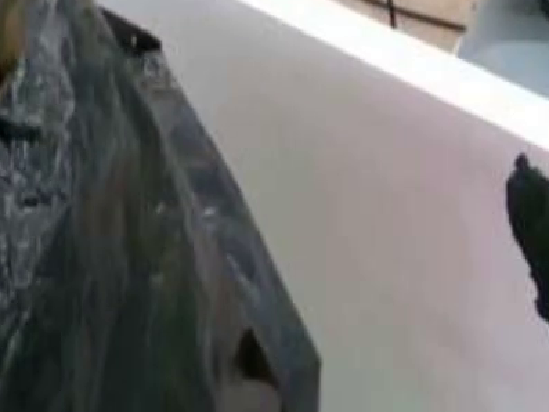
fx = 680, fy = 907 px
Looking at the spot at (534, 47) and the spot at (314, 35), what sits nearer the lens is the spot at (314, 35).
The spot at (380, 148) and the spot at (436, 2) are 89.1 centimeters apart.
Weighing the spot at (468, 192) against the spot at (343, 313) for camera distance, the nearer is the spot at (468, 192).
